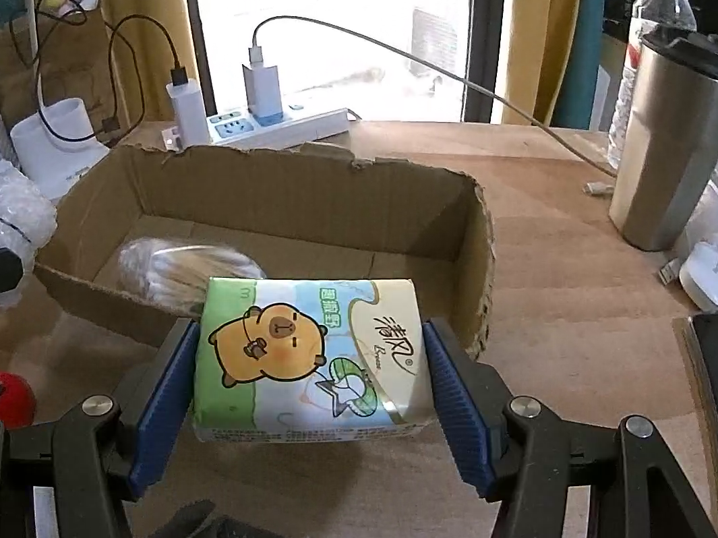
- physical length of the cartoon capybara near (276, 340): 2.9 cm
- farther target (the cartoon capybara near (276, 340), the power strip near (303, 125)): the power strip
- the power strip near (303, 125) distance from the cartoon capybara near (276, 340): 32.7 cm
